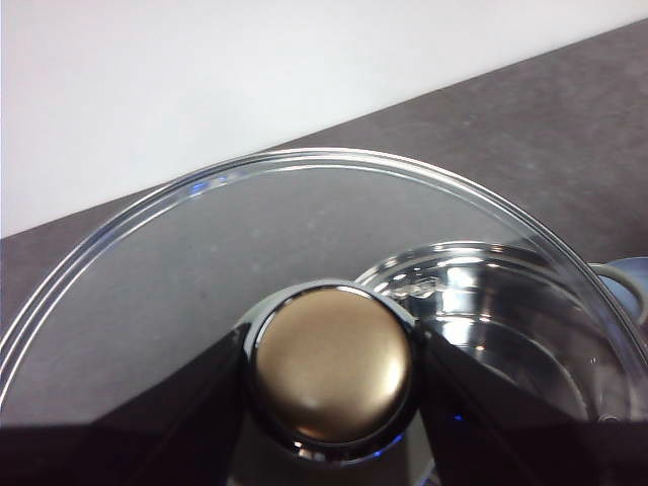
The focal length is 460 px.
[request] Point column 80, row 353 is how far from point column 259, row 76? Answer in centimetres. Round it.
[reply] Approximately 48cm.
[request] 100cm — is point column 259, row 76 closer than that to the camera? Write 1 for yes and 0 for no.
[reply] 1
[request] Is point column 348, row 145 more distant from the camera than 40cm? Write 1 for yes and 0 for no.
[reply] 1
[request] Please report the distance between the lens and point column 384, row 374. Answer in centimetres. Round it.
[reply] Approximately 10cm.
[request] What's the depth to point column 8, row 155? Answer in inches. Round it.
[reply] Approximately 27in.
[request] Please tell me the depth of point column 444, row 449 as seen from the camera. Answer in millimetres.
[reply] Approximately 108mm.
